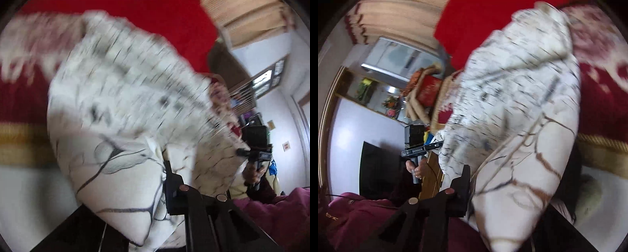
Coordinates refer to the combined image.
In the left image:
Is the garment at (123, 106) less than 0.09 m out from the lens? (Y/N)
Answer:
N
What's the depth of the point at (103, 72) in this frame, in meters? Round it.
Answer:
0.18 m
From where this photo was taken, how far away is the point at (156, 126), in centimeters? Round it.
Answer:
24 cm
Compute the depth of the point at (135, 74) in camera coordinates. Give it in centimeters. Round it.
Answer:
23 cm
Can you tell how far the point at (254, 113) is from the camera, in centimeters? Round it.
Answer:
335 cm
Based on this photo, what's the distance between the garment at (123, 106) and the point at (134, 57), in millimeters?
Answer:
104 mm
